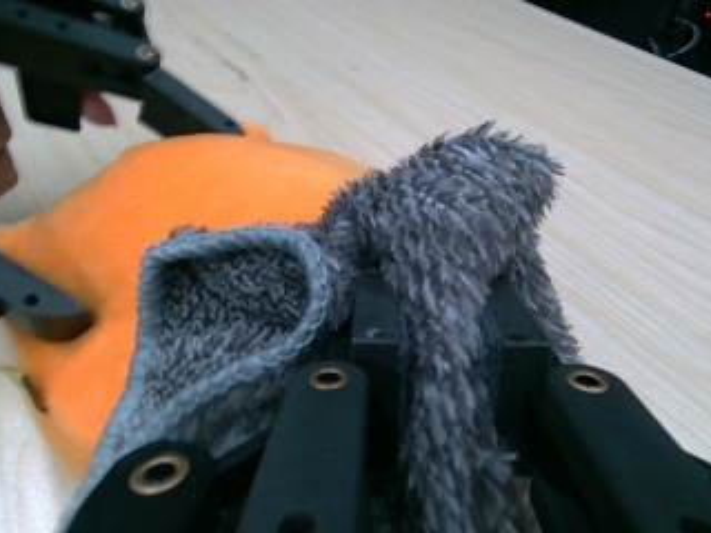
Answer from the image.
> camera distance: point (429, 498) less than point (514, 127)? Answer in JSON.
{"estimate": true}
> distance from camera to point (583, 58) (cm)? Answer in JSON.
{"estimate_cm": 41.8}
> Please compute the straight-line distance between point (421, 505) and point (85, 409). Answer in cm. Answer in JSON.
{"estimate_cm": 9.0}
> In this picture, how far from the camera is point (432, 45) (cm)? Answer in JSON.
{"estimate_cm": 42.4}
